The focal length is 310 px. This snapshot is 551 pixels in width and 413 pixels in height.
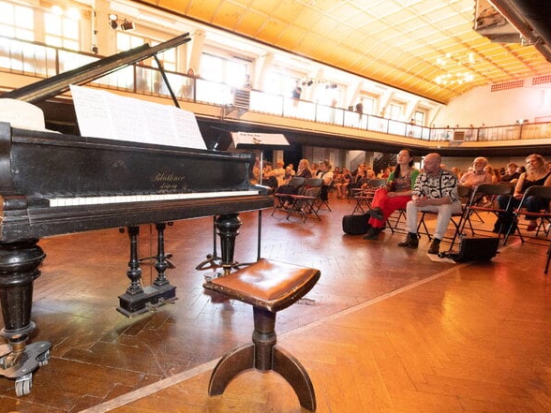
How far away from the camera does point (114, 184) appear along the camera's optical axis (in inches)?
60.2

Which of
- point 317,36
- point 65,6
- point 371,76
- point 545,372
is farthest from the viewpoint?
point 371,76

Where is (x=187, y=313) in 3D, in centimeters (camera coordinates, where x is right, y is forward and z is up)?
(-64, 214, -77)

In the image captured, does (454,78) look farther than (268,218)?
Yes

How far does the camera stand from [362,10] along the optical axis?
12.3 meters

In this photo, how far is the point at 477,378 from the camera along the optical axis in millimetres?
1643

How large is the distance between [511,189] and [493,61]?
17417mm

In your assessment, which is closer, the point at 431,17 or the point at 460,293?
the point at 460,293

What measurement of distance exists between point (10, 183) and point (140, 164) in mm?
615

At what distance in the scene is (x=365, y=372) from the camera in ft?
5.31

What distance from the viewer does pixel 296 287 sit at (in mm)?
1219

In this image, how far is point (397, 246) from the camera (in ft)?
14.9

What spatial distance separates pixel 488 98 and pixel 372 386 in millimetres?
25224

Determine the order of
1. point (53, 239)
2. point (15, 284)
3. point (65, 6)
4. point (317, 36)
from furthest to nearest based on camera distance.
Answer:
point (317, 36) > point (65, 6) > point (53, 239) > point (15, 284)

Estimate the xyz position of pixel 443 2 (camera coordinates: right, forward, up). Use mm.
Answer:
(6263, 12289, 7722)

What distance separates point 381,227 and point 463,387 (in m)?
3.53

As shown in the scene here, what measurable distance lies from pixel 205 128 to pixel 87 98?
150 centimetres

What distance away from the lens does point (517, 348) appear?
1958 mm

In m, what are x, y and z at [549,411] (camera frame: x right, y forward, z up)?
(1.17, 1.45, -0.89)

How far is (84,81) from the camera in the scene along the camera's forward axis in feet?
5.77

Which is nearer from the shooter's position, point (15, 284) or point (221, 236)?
point (15, 284)

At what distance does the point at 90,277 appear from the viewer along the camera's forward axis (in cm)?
268

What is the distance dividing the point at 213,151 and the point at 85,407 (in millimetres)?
1537
